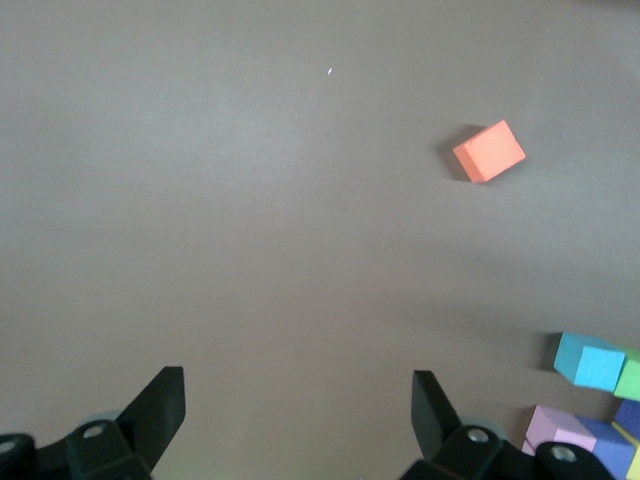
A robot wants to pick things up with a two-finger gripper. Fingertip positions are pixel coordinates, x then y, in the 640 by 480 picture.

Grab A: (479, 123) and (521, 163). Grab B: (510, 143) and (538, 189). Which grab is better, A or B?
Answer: A

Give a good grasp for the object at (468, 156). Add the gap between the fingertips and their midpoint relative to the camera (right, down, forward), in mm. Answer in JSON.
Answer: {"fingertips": [[479, 184], [489, 121]], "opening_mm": 90, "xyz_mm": [233, -132, 559]}

